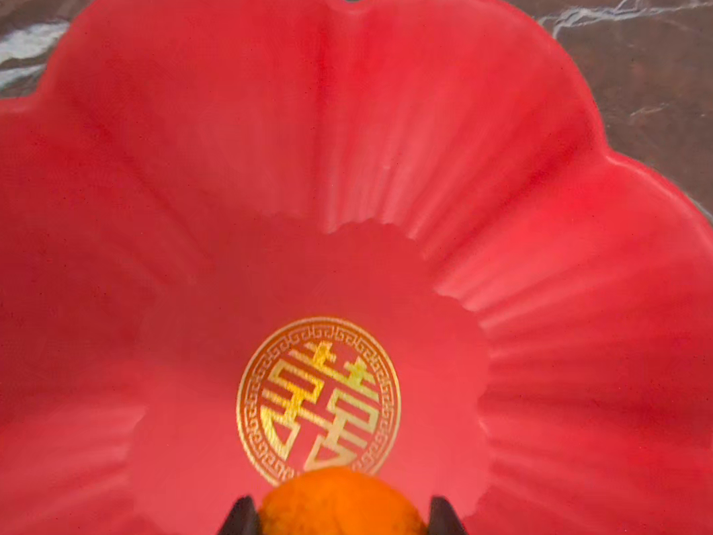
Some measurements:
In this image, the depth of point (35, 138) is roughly 11.9 centimeters.
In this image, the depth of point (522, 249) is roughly 16.3 centimeters.
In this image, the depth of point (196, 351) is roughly 16.0 centimeters.
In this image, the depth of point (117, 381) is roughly 15.2 centimeters.
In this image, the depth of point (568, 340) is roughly 16.1 centimeters.
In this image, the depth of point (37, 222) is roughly 12.8 centimeters.
